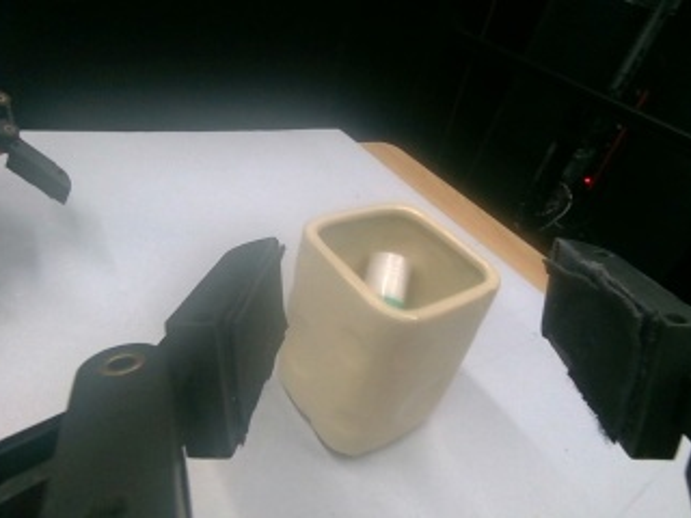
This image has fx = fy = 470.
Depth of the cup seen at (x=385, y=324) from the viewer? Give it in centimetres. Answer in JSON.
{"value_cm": 19.2}
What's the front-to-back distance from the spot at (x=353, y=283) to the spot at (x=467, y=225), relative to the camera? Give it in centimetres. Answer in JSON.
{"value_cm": 34.0}
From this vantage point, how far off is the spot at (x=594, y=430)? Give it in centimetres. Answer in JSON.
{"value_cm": 30.5}
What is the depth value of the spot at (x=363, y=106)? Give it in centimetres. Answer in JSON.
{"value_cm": 143.5}
